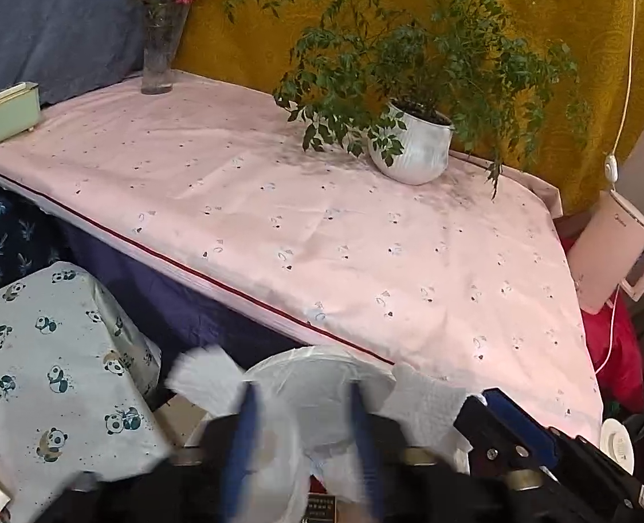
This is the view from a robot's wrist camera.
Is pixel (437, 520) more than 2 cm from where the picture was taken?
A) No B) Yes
B) Yes
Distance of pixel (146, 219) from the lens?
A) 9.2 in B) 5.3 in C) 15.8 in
C) 15.8 in
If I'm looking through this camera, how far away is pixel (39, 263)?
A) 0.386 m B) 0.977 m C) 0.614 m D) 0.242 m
C) 0.614 m
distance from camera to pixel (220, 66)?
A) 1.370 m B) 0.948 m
B) 0.948 m
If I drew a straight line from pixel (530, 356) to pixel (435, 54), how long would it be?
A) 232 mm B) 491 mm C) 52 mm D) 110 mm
B) 491 mm
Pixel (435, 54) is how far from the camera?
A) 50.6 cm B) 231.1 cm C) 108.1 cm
A) 50.6 cm
